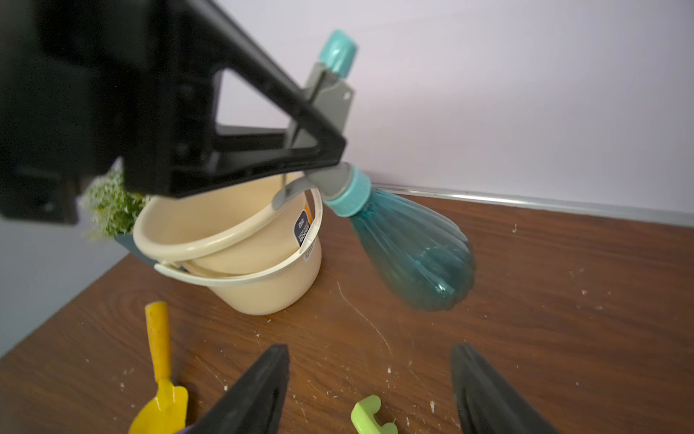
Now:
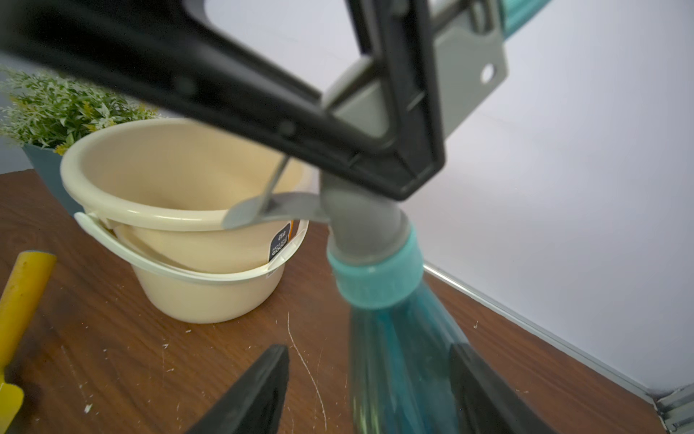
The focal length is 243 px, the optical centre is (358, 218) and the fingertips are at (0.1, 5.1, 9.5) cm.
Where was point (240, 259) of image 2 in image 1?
[277, 253]
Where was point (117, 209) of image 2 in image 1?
[179, 252]
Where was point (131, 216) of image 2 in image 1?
[190, 252]
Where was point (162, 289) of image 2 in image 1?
[237, 297]
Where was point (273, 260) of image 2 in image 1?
[302, 244]
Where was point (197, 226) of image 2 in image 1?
[235, 238]
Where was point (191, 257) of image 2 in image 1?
[242, 266]
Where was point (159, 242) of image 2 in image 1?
[216, 264]
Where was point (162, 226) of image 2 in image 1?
[213, 250]
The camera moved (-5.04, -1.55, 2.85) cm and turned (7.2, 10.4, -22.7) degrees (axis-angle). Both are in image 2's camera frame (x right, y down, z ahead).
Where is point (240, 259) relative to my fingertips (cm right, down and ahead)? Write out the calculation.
Same point in image 1: (277, 253)
Lens distortion: small
Without the rotation = (277, 253) rotated by (-7.2, -10.4, 22.7) degrees = (209, 241)
Parallax in x = 209 - 240 = -31 px
Pixels from centre = 209 - 358 = -149 px
Depth = (focal length * move right - pixels from centre * move ahead) / parallax = (243 * (-5.04) - (-149) * 2.85) / (-31) = (-1224.72 - (-424.65)) / (-31) = -800.07 / (-31) = 25.8 cm
Right of the camera ≈ -12.6 cm
Down from the camera ≈ 4.1 cm
Offset = (right, down, depth) - fingertips = (-12.6, 4.1, 25.8) - (0.1, 5.1, 9.5) = (-12.7, -1.0, 16.3) cm
Is that point where the fingertips would close? no
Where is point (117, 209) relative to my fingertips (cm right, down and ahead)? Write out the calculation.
Same point in image 1: (179, 252)
Lens distortion: small
Without the rotation = (179, 252) rotated by (-7.2, -10.4, 22.7) degrees = (93, 196)
Parallax in x = 93 - 117 = -24 px
Pixels from centre = 93 - 358 = -265 px
Depth = (focal length * move right - pixels from centre * move ahead) / parallax = (243 * (-5.04) - (-265) * 2.85) / (-24) = (-1224.72 - (-755.25)) / (-24) = -469.47 / (-24) = 19.6 cm
Right of the camera ≈ -19.6 cm
Down from the camera ≈ -0.6 cm
Offset = (right, down, depth) - fingertips = (-19.6, -0.6, 19.6) - (0.1, 5.1, 9.5) = (-19.7, -5.7, 10.1) cm
Is that point where the fingertips would close? no
